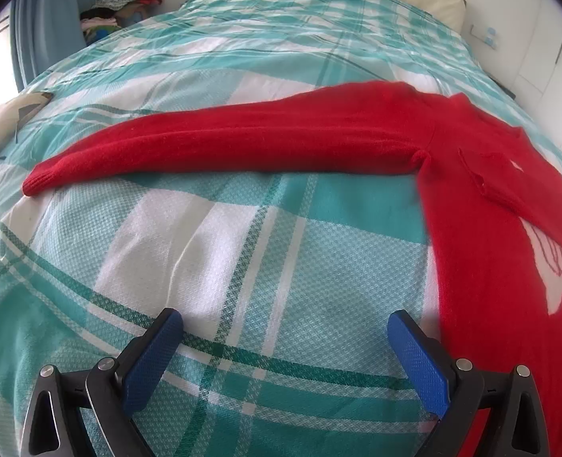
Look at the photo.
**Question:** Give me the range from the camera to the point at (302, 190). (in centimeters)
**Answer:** Approximately 14.4cm.

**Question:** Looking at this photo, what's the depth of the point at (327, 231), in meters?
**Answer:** I'd estimate 0.128m.

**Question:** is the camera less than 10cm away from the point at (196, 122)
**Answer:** No.

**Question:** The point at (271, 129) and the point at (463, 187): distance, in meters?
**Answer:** Approximately 0.150m.

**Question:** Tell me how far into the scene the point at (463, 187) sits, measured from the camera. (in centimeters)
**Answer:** That's 15.0cm.

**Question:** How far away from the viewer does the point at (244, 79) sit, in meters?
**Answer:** Its depth is about 0.225m.

